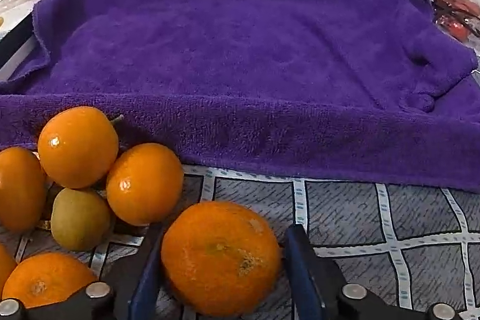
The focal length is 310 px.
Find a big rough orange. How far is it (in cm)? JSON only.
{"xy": [221, 258], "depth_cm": 9.2}
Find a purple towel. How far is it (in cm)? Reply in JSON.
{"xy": [251, 71], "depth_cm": 19.0}
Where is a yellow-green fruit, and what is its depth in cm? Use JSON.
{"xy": [80, 219], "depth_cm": 11.0}
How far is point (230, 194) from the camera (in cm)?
14.0
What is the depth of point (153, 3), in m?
0.263
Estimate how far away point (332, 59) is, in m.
0.200
